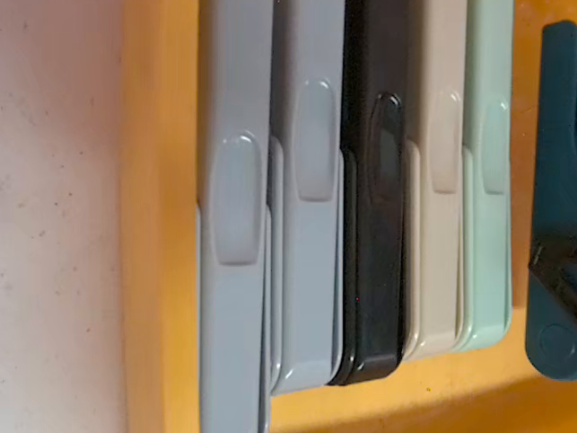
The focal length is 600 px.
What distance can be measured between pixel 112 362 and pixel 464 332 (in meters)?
0.126

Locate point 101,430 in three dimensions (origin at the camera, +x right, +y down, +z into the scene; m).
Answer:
(-0.056, 0.061, 0.182)

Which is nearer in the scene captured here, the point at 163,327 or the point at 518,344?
the point at 163,327

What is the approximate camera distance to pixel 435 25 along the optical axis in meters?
0.212

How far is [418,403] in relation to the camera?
0.841 feet

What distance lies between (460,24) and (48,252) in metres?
0.155

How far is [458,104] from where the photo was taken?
218mm

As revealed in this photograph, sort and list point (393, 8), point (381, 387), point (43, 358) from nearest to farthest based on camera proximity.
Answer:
point (43, 358), point (393, 8), point (381, 387)

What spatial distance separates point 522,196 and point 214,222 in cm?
18.9

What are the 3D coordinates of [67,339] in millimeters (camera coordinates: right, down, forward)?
(-63, 34, 177)

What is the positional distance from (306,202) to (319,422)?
0.294 feet

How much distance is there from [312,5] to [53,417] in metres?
0.135

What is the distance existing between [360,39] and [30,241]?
0.377ft

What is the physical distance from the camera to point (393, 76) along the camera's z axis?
20.3 centimetres

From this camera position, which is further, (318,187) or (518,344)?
(518,344)

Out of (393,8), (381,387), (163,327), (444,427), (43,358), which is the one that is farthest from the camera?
(444,427)

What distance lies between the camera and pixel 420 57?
0.693 ft

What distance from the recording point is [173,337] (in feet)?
0.404

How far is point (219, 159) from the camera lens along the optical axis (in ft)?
0.534

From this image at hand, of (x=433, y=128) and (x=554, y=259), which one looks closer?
(x=433, y=128)

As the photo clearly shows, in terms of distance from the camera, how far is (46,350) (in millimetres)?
174

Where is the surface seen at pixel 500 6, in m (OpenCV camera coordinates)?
(0.081, -0.073, 0.230)

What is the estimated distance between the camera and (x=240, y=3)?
0.167 meters
